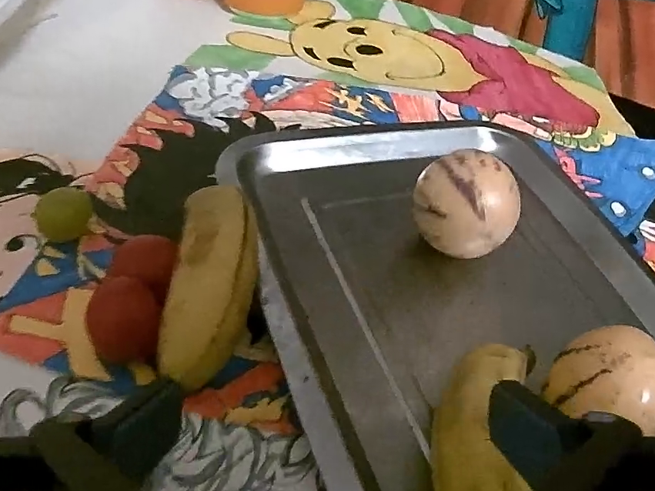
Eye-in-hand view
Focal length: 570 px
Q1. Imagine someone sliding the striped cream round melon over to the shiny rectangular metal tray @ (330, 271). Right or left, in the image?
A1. Left.

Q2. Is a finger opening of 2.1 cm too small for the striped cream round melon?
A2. Yes.

